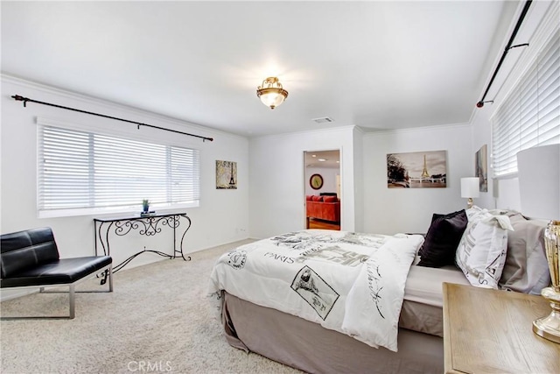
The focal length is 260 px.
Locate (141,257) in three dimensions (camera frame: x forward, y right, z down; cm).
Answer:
(407, -215, 109)

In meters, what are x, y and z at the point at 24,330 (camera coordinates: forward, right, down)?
(2.17, -2.11, 1.19)

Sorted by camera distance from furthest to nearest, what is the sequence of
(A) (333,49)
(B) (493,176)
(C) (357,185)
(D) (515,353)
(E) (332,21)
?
(C) (357,185)
(B) (493,176)
(A) (333,49)
(E) (332,21)
(D) (515,353)

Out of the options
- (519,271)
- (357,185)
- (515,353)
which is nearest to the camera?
(515,353)

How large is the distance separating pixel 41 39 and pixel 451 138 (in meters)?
5.81

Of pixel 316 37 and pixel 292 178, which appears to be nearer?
pixel 316 37

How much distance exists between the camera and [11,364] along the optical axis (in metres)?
1.76

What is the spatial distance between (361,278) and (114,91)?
11.4ft

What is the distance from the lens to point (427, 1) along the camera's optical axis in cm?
168

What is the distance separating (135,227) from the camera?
399 cm

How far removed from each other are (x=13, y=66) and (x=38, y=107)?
1.92ft

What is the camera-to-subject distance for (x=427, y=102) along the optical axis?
360 centimetres

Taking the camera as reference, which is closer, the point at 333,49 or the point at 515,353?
the point at 515,353

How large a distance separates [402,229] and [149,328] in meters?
4.70

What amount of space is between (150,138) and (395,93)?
145 inches

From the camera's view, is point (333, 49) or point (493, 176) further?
point (493, 176)

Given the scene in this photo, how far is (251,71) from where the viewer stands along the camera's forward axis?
2662mm

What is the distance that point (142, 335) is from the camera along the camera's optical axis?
6.88ft

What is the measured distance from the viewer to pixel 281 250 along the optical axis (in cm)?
213

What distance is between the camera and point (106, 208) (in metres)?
3.71

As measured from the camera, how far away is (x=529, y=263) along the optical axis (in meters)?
1.30

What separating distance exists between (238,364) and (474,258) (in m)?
1.61

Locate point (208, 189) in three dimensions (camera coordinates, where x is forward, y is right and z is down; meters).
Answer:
(5.25, -1.43, 0.05)
